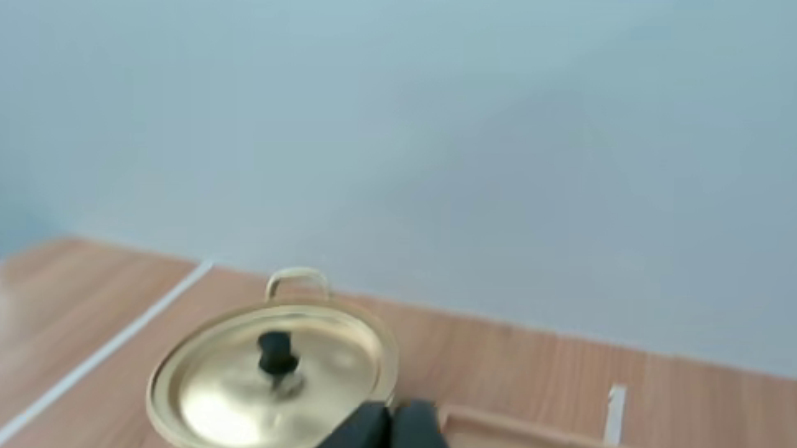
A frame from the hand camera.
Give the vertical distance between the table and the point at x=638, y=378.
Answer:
roughly 0 centimetres
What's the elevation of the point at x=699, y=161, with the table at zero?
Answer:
roughly 19 centimetres
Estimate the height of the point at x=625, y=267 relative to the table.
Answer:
roughly 8 centimetres
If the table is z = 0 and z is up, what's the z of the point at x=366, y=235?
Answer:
roughly 7 centimetres
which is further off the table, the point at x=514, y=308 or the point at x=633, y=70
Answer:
the point at x=633, y=70
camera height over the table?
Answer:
roughly 37 centimetres
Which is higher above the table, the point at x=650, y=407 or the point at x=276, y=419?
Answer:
the point at x=276, y=419
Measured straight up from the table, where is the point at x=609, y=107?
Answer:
roughly 22 centimetres
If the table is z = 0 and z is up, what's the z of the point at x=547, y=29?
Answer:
roughly 28 centimetres
